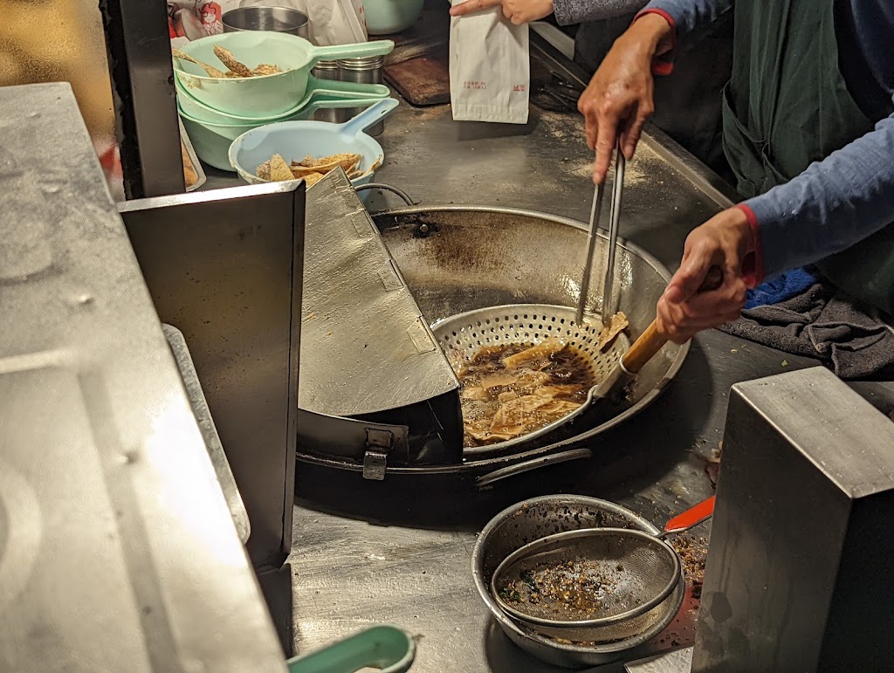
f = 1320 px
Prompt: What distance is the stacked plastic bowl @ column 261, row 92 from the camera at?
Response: 1828 millimeters

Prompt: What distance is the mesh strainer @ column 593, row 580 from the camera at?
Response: 1279 millimeters

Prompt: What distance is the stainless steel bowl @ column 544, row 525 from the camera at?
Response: 1302 millimeters

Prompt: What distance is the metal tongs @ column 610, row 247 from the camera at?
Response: 1590 millimeters

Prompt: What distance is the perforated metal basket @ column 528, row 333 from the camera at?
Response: 1663 millimeters

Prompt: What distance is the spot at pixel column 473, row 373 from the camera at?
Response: 1600 millimeters

